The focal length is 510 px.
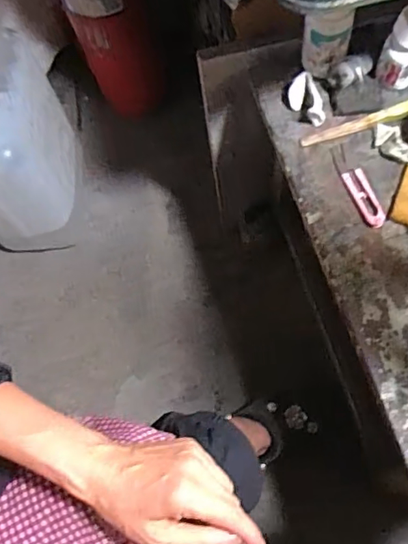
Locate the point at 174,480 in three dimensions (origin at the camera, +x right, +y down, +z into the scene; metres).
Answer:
(-0.019, 0.139, 0.328)

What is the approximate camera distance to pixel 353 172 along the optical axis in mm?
543

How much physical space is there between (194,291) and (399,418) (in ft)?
1.714

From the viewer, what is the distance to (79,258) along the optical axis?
3.223ft

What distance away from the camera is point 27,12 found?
1005mm

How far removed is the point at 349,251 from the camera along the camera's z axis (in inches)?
20.48

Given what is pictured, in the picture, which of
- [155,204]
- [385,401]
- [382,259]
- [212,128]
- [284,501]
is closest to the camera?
[385,401]

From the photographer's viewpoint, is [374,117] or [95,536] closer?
[95,536]

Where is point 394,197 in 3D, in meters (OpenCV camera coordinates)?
(0.204, -0.078, 0.528)

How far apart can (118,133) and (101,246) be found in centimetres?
24.4

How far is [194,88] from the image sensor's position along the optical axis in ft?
3.373

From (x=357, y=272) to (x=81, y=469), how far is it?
1.051ft

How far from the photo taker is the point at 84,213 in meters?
0.982

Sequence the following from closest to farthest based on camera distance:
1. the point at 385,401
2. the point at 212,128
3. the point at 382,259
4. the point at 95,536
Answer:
the point at 95,536, the point at 385,401, the point at 382,259, the point at 212,128

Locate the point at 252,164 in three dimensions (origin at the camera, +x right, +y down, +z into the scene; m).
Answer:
(0.077, -0.159, 0.782)

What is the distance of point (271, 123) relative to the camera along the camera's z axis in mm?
575

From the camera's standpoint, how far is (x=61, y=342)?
930 mm

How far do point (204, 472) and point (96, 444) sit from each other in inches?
3.17

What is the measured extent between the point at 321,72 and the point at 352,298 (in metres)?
0.259

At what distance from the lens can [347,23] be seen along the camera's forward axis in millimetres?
523

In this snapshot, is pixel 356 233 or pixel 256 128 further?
pixel 256 128

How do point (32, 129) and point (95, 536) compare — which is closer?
point (95, 536)

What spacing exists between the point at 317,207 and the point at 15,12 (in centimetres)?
75.2
